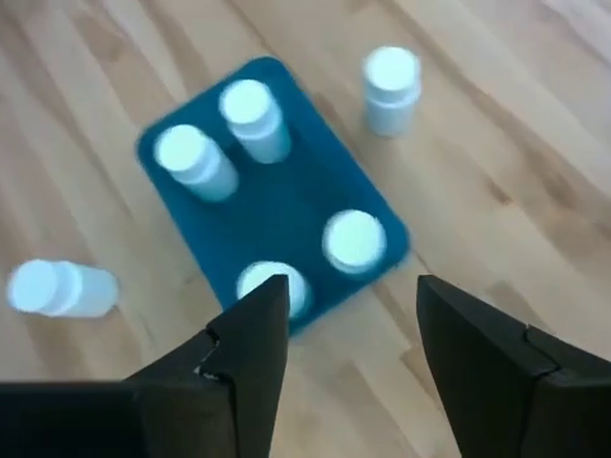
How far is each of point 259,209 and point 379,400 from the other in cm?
17.6

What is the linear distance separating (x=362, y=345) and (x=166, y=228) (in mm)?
190

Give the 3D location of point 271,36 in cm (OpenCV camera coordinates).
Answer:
(-3.1, -18.1, 38.8)

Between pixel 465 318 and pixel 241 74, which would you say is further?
pixel 241 74

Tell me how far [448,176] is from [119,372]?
308 mm

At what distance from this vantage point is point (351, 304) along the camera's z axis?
319mm

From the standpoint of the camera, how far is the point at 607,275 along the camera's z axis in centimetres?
29.4

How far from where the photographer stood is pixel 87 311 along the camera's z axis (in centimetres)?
32.3

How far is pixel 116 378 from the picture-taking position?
33.4 cm

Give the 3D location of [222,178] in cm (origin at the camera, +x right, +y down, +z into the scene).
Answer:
(-6.4, -3.9, 32.5)

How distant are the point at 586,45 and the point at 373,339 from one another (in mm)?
306

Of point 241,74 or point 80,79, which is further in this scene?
point 80,79

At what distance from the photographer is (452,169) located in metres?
0.331

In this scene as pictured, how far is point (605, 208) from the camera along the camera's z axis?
30.6 centimetres

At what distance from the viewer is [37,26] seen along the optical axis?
1.418ft

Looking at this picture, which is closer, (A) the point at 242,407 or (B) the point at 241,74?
(A) the point at 242,407

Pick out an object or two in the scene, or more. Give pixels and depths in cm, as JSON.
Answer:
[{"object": "basket", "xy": [275, 180], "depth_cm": 35.1}]

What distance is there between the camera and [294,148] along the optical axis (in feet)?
1.164
